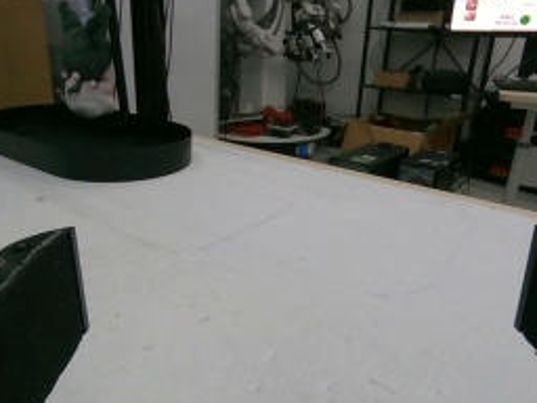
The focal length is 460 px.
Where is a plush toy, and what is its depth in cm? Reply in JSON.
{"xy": [87, 47], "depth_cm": 51.1}
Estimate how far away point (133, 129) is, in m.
0.576
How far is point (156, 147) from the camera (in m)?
0.430
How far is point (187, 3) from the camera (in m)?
2.288
